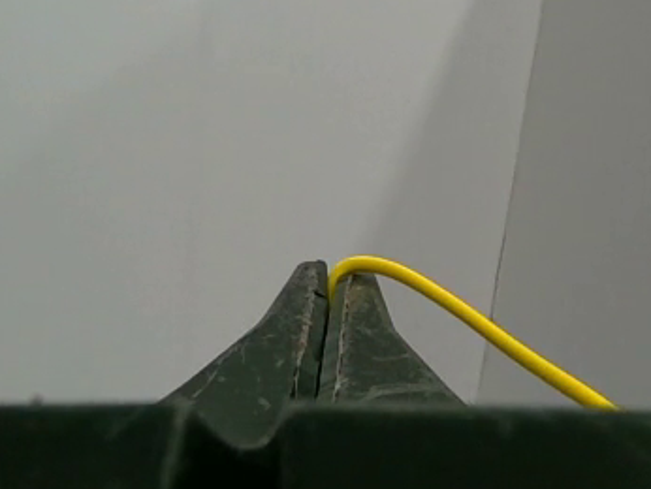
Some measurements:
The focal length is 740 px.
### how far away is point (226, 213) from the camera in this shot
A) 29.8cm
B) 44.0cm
B) 44.0cm

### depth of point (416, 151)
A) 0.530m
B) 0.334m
A) 0.530m

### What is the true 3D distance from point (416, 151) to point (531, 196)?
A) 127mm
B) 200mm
A) 127mm

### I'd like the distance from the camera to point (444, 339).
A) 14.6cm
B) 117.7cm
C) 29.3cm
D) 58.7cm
D) 58.7cm

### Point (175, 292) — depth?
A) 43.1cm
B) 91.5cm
A) 43.1cm

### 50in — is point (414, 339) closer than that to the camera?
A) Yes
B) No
A) Yes

